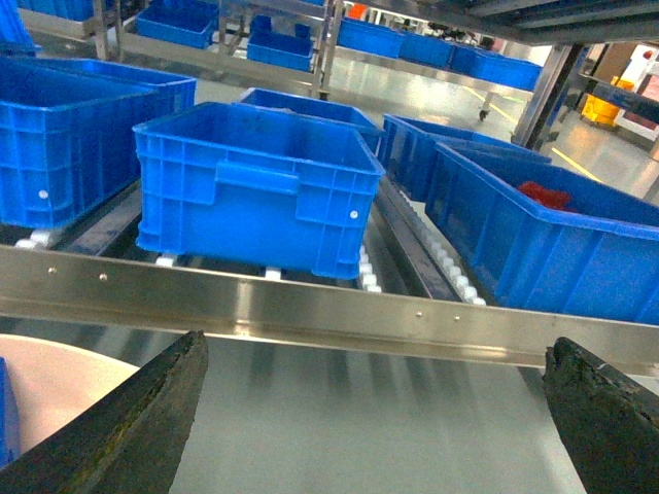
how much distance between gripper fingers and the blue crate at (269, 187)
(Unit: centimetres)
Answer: 43.8 centimetres
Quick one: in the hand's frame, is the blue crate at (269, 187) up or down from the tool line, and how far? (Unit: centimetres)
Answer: down by 11.6 centimetres
